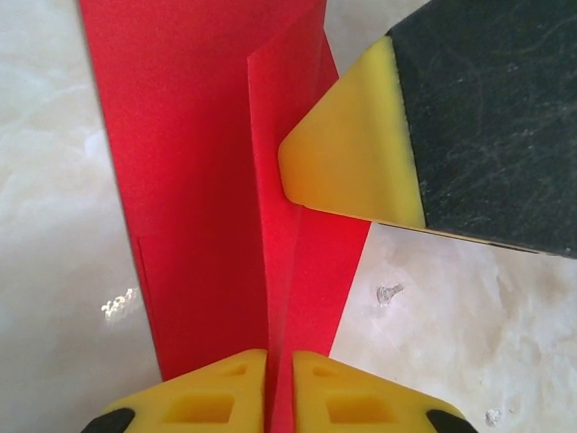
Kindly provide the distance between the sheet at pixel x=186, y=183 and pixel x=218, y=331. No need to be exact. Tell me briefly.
Around 0.04 m.
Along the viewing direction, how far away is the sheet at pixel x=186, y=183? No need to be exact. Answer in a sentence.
It's roughly 0.11 m from the lens.
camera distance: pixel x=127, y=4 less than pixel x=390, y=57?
no
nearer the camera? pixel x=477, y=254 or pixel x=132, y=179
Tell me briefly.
Going with pixel x=132, y=179.
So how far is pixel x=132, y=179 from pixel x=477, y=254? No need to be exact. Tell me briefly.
About 0.15 m.
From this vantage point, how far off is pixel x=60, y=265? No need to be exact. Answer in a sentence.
It's 0.09 m away.
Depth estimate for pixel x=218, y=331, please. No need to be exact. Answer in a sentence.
It's roughly 0.11 m from the lens.
